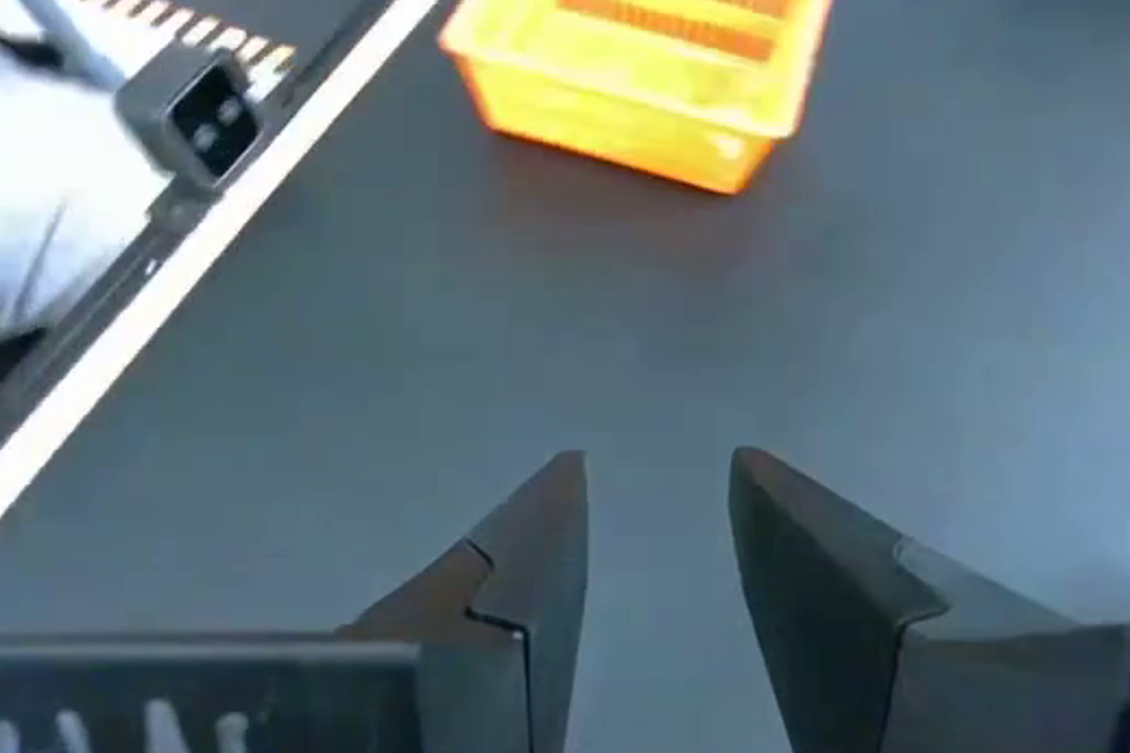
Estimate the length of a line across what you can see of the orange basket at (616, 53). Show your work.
Physical size ≈ 15.1 cm
Edge pixels: (467, 86), (806, 86)
Size in pixels = 806 − 467 = 339 px
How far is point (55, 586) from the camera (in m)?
0.25
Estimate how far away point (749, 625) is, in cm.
25.5
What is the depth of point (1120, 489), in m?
0.28
